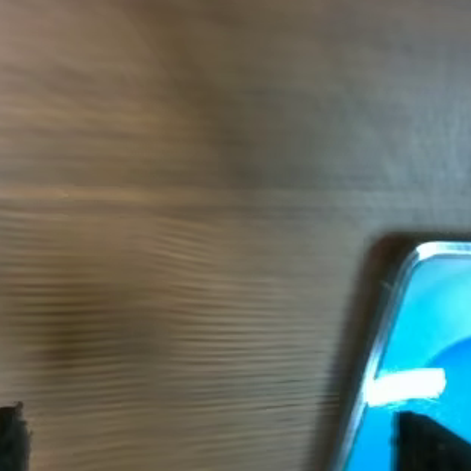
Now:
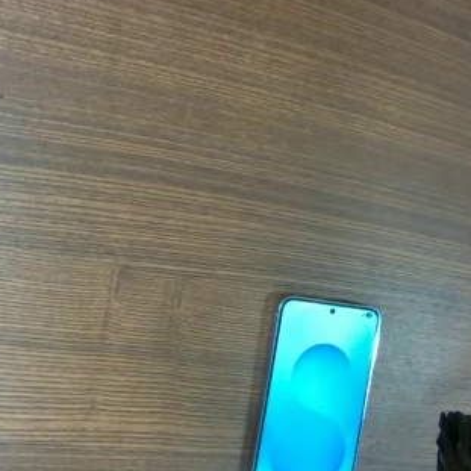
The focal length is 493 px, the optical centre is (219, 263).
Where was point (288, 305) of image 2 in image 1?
[421, 267]
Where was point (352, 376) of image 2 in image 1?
out of view
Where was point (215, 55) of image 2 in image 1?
out of view
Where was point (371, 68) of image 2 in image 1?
out of view
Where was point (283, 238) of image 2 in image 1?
[426, 95]
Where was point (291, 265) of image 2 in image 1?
[433, 166]
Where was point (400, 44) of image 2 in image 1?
out of view
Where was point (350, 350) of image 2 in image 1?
out of view
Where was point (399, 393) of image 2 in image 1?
out of view
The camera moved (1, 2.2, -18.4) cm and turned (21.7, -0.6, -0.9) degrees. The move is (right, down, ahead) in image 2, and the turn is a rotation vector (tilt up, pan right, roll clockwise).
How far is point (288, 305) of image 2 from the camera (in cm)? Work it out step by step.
Same point in image 1: (421, 267)
Lens distortion: small
Corrected for the turn = (421, 267) rotated by (-21.7, 0.6, 0.9) degrees = (442, 468)
Shift in y = 468 − 305 = 163 px
Pixels from centre = 468 − 263 = 205 px
Depth = (focal length × move down − pixels from centre × move ahead) / shift = (493 × 2.2 − 205 × (-18.4)) / 163 = (1084.6 − (-3772)) / 163 = 4856.6 / 163 = 29.8 cm
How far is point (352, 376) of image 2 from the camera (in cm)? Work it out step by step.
Same point in image 1: out of view, so can't triangulate
Depth ≈ 31.0 cm
